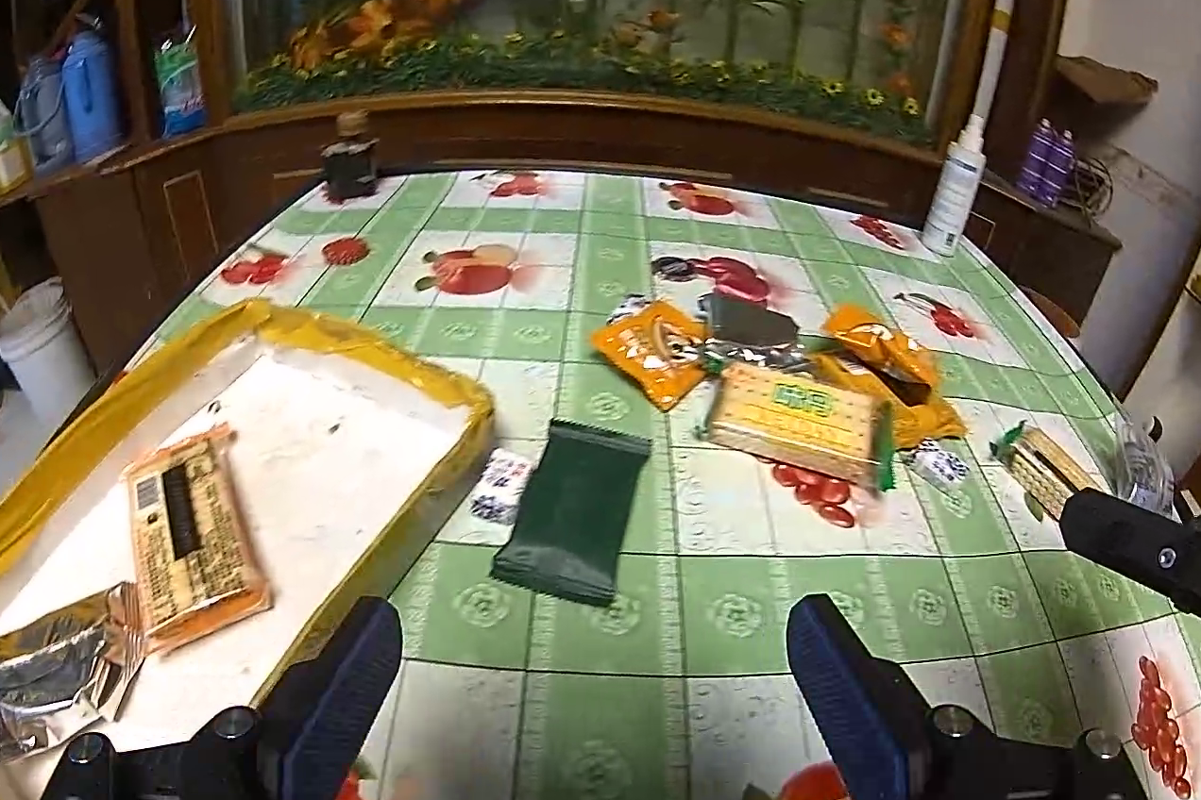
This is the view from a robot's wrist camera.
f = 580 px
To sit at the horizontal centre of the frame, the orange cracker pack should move right.
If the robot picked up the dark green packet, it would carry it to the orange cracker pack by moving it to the left in the frame.
